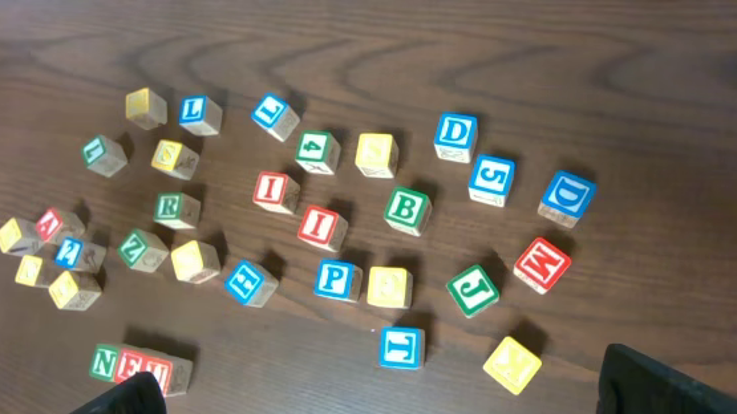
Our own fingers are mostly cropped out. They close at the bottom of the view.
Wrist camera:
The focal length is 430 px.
Along the approach axis only, how far from the fingertips to the block seen at (570, 194)?
about 0.235 m
From the wrist camera view, how far is the yellow cube seen at (513, 365) from the fingertips?
about 0.242 m
Whether the block seen at (570, 194) is to the gripper's right. Return a boolean.
true
